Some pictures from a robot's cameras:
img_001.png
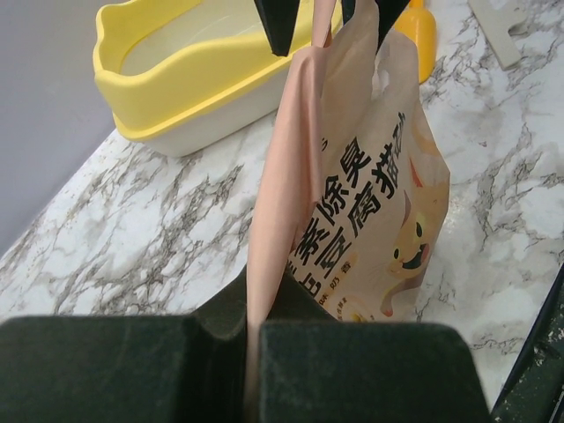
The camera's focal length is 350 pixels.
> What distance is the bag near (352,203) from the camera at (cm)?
Somewhere near 18.4 centimetres.
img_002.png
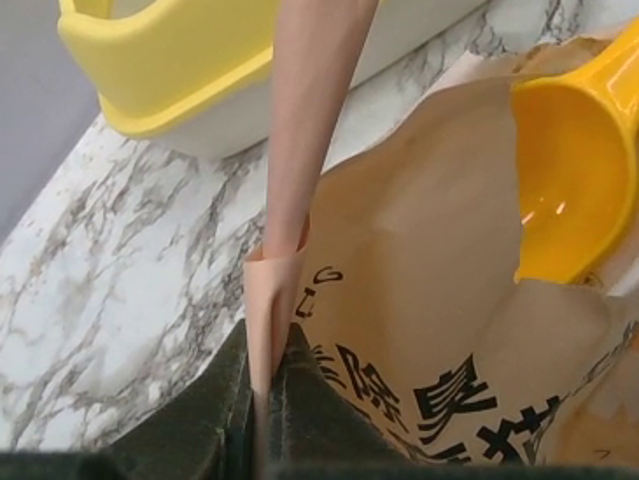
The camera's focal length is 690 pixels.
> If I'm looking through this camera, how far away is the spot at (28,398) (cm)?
55.8 centimetres, roughly.
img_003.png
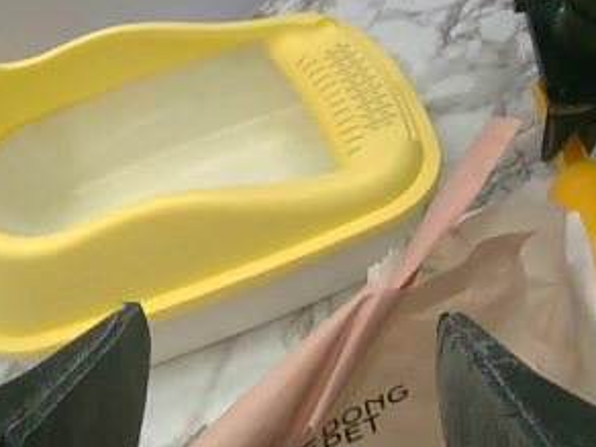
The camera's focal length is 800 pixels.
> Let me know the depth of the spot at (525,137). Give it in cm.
About 66.9 centimetres from the camera.
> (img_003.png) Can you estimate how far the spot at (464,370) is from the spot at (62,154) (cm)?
About 65.2 centimetres, straight-line.
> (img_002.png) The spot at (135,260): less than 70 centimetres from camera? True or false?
True.
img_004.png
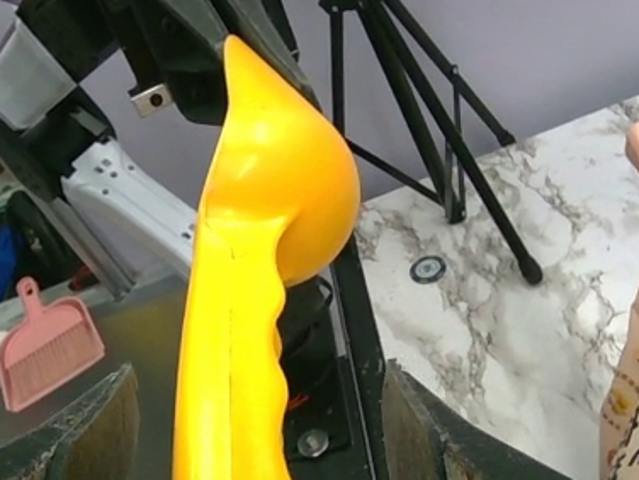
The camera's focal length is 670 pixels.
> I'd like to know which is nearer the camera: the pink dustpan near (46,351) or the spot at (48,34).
I'd say the spot at (48,34).
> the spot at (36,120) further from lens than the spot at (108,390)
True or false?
True.
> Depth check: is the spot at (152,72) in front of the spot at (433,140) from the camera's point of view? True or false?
True.
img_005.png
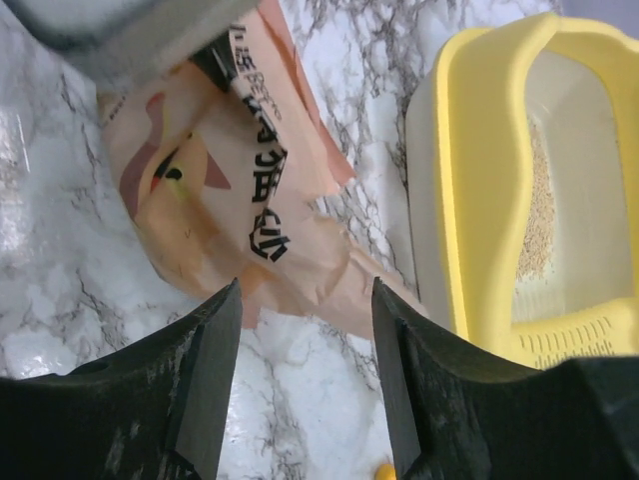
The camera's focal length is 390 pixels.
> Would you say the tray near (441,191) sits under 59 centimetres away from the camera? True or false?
True.
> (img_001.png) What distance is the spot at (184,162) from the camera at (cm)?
I'd say 54.1 centimetres.
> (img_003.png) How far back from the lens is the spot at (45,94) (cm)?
Depth: 68.5 centimetres.
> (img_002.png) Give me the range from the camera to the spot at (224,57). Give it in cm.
45.2 centimetres from the camera.
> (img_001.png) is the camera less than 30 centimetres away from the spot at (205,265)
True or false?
False.
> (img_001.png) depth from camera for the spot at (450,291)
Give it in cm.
It's roughly 32.2 centimetres from the lens.
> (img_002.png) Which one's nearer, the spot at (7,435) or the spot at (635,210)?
Pretty sure it's the spot at (635,210).
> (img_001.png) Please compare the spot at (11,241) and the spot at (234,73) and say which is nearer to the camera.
The spot at (234,73) is nearer the lens.
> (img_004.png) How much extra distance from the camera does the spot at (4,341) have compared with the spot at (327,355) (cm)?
About 21.8 centimetres.
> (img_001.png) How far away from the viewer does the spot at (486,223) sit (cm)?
Close to 33.8 centimetres.
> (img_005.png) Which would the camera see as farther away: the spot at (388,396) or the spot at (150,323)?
That's the spot at (150,323).
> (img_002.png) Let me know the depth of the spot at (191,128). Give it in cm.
Close to 49.3 centimetres.
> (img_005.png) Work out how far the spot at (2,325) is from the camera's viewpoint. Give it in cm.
The spot at (2,325) sits about 27.3 centimetres away.
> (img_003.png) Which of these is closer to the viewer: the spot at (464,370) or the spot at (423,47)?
Pretty sure it's the spot at (464,370).
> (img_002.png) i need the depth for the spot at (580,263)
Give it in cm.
Maybe 20.9 centimetres.
